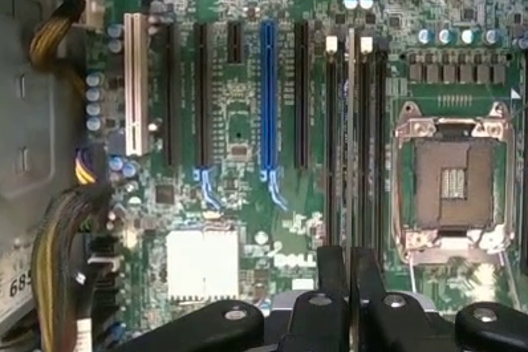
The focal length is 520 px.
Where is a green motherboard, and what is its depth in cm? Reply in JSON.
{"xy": [214, 223], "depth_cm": 33.2}
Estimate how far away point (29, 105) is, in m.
0.277
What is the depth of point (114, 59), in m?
0.325
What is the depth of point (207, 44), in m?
0.319
